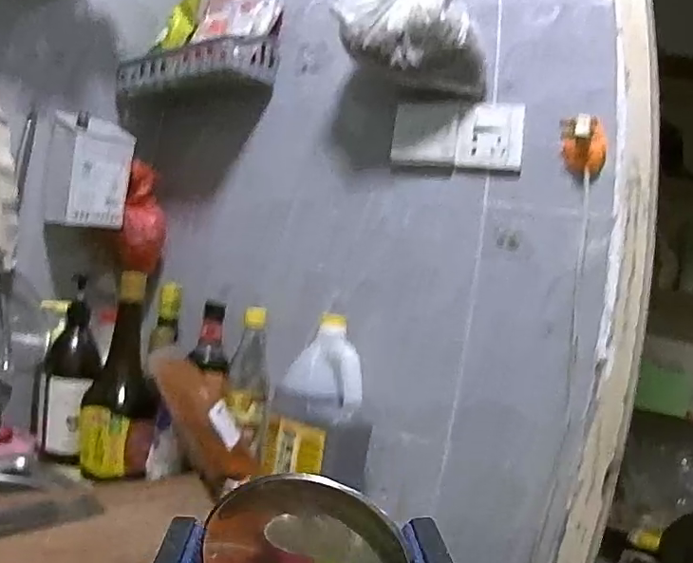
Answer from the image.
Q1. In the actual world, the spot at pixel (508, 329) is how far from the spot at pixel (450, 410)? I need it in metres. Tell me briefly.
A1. About 0.120 metres, straight-line.

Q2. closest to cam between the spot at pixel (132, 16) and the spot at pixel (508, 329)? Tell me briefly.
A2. the spot at pixel (508, 329)

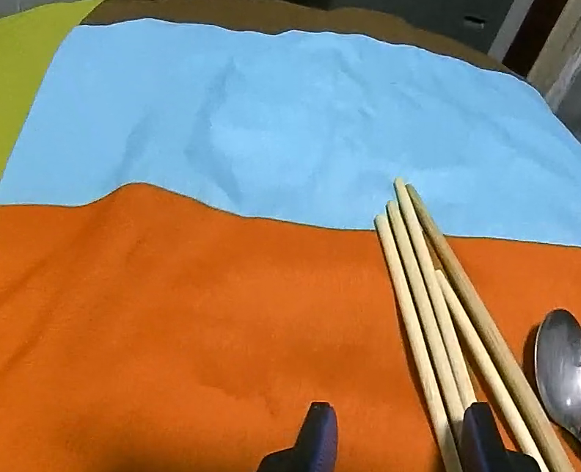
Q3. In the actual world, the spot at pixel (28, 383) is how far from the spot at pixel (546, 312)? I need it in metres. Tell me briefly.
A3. About 0.189 metres, straight-line.

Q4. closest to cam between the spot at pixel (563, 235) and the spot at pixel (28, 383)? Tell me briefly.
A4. the spot at pixel (28, 383)

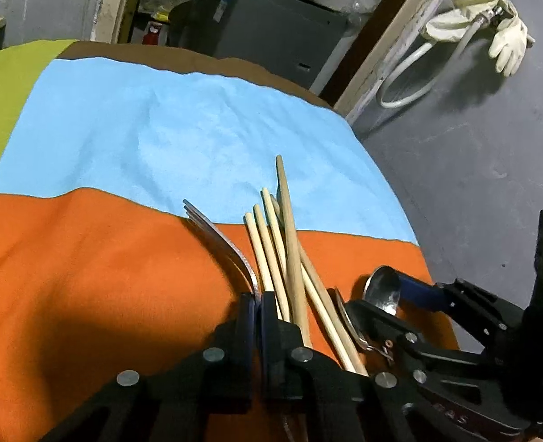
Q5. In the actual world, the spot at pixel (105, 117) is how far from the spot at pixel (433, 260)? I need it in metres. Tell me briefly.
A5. About 0.808 metres, straight-line.

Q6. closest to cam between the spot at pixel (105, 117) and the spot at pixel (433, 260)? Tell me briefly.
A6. the spot at pixel (105, 117)

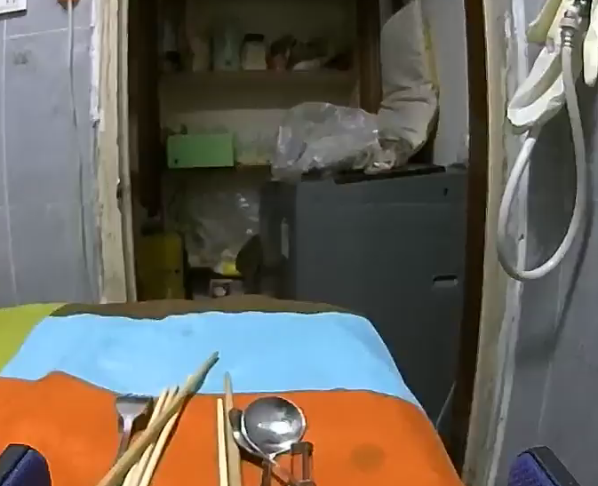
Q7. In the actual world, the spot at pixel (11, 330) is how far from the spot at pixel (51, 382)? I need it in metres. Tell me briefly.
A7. About 0.183 metres, straight-line.

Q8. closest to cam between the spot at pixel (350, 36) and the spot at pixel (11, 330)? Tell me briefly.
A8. the spot at pixel (11, 330)

